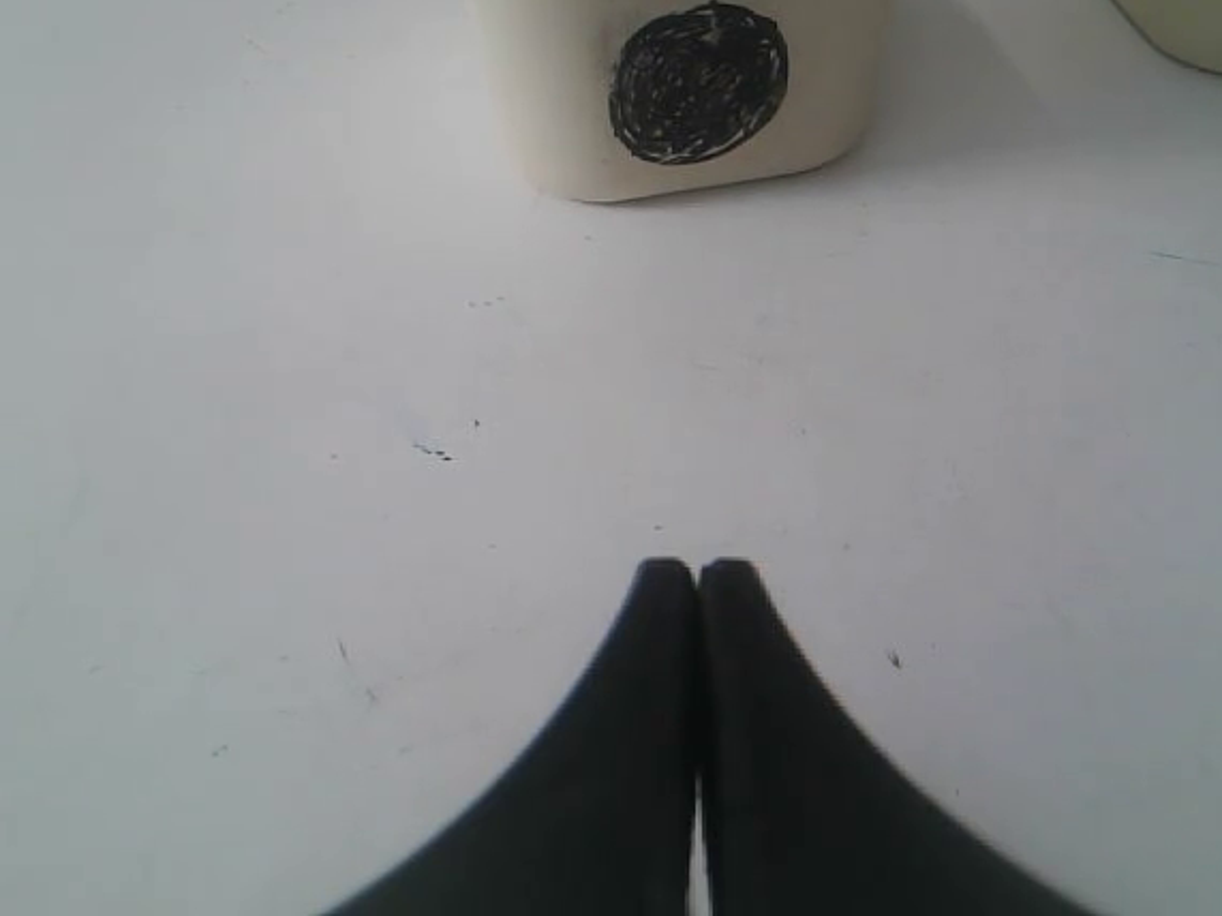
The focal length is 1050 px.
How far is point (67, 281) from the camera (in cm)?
39.1
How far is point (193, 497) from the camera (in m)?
0.309
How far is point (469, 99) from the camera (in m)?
0.486
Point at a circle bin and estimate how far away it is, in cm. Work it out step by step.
Pixel: (681, 39)
Edge pixels: (484, 44), (882, 44)
Size in the image = 882 - 484 = 398 px
Physical size ≈ 14.8 cm
Depth = focal length × physical size / size in the image = 1050 × 14.8 / 398 = 39.0 cm
